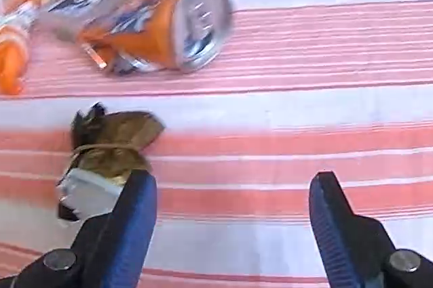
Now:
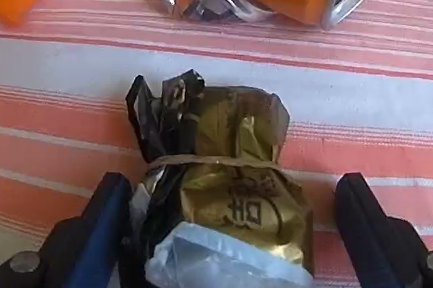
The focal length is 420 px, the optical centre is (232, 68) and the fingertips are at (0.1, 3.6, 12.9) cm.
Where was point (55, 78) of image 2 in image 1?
[36, 120]
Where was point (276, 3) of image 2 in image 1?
[146, 59]
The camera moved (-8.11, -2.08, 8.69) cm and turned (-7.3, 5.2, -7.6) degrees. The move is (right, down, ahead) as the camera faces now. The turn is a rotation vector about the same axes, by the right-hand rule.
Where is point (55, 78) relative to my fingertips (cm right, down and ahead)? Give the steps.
Same point in image 1: (36, 120)
Lens distortion: too large to triangulate
Depth ≈ 15.3 cm
Right of the camera ≈ -6.9 cm
Down from the camera ≈ 0.4 cm
From the fingertips = (right, down, depth) - fingertips = (-6.9, 0.4, 15.3) - (0.1, 3.6, 12.9) = (-7.0, -3.2, 2.4) cm
Is that point where the fingertips would close? no
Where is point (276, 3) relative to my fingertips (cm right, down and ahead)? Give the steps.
Same point in image 1: (146, 59)
Lens distortion: small
Corrected for the turn = (146, 59) rotated by (7.3, -5.2, 7.6) degrees = (110, -10)
Disparity in x = 110 - 276 = -166 px
Pixels from centre = 110 - 232 = -122 px
Depth = (focal length × move right - pixels from centre × move ahead) / disparity = (420 × (-8.11) - (-122) × 8.69) / (-166) = (-3406.2 - (-1060.18)) / (-166) = -2346.02 / (-166) = 14.1 cm
Right of the camera = (x - centre x) × depth / focal length = (276 - 232) × 14.1 / 420 = 1.5 cm
Down from the camera = (y - centre y) × depth / focal length = (3 - 68) × 14.1 / 420 = -2.2 cm
From the fingertips = (right, down, depth) - fingertips = (1.5, -2.2, 14.1) - (0.1, 3.6, 12.9) = (1.4, -5.8, 1.2) cm
Is that point where the fingertips would close? no
